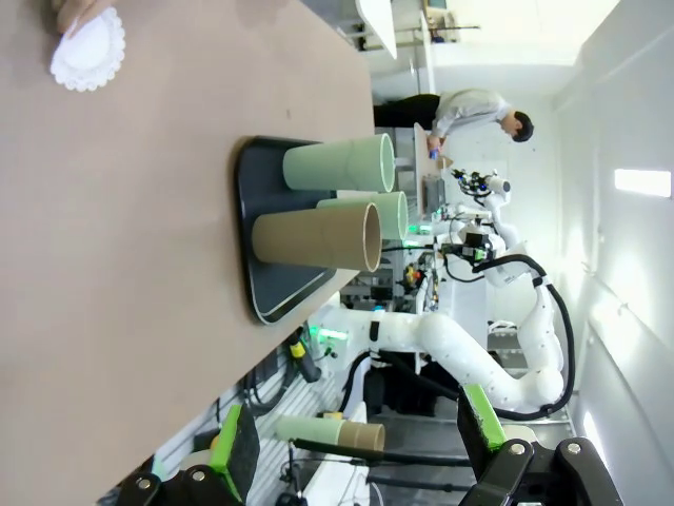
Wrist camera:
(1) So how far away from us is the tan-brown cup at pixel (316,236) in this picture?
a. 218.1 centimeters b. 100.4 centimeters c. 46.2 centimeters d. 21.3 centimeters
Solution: c. 46.2 centimeters
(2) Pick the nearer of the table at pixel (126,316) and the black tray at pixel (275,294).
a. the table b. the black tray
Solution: a. the table
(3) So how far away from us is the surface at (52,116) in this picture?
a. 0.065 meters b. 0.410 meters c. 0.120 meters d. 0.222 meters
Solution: d. 0.222 meters
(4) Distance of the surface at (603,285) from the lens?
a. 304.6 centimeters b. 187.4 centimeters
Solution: a. 304.6 centimeters
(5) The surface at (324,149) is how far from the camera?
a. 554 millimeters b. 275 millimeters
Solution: a. 554 millimeters
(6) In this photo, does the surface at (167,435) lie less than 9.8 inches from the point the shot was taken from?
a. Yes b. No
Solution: b. No
